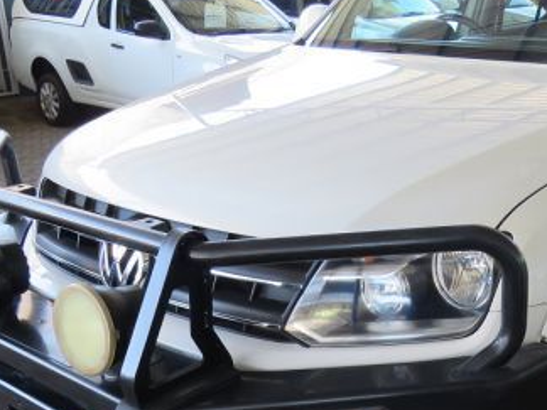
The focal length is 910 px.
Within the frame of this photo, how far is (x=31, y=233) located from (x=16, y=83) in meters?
9.90

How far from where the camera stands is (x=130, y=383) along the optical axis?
1.92 m

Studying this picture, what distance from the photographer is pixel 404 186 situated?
207 cm

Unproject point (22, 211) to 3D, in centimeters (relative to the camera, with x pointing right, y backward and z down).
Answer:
(-59, -234, 2)

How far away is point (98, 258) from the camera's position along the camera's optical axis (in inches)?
97.4

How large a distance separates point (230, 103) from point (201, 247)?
1.05 meters

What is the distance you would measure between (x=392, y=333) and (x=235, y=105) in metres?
1.11

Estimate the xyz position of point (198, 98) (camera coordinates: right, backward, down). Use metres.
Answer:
(-0.23, -3.07, -0.34)

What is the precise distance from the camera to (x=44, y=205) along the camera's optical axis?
2288mm

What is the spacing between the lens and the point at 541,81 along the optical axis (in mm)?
2672

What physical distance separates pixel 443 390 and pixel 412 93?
1135 millimetres

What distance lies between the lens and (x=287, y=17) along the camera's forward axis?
418 inches

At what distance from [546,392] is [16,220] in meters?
1.69

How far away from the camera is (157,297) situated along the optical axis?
192 centimetres

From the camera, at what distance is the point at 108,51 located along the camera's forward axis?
9.62 meters

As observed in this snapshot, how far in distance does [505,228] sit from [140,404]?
2.81ft

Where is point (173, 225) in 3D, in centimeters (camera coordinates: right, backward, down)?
(-23, -226, 5)

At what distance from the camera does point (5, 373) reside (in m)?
2.45
